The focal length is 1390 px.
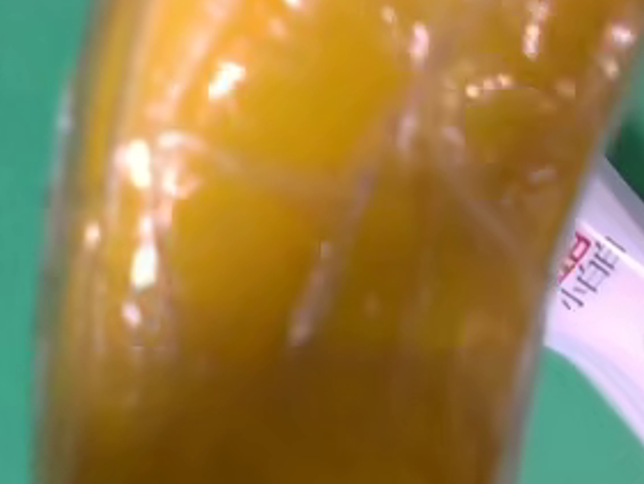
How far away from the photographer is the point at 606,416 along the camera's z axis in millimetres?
293

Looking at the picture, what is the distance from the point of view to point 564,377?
11.42 inches

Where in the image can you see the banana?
[310,287]

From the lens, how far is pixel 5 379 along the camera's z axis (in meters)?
0.279

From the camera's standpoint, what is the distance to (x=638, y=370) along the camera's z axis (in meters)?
0.259
